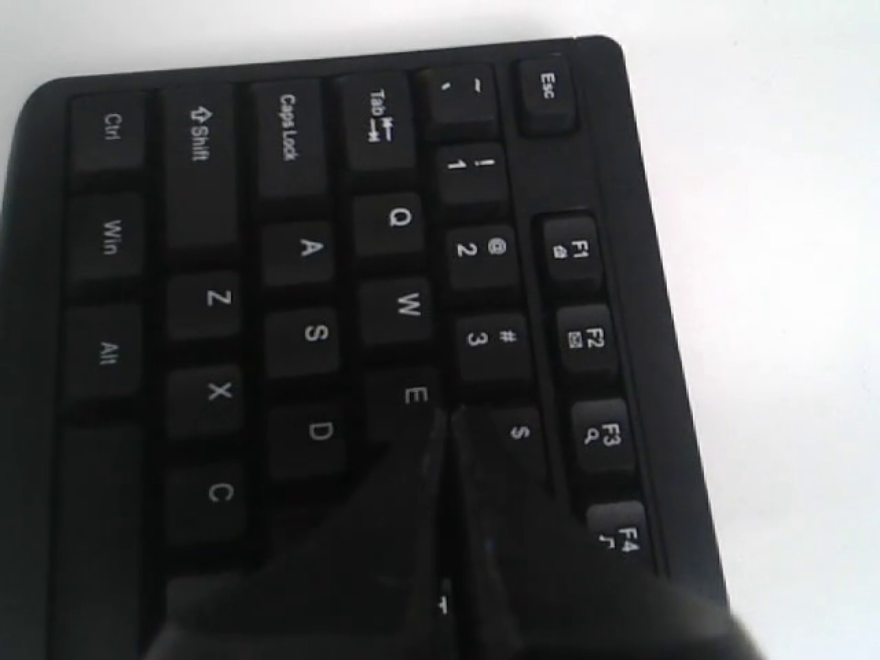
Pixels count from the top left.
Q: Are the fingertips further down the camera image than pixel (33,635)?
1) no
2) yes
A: 1
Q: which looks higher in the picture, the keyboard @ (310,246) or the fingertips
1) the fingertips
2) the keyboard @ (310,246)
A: 2
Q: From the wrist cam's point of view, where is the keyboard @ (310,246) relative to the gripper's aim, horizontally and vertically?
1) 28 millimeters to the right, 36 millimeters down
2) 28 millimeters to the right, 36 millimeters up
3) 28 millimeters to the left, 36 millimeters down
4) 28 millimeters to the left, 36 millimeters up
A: 4
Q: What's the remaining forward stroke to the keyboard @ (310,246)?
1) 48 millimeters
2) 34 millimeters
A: 2
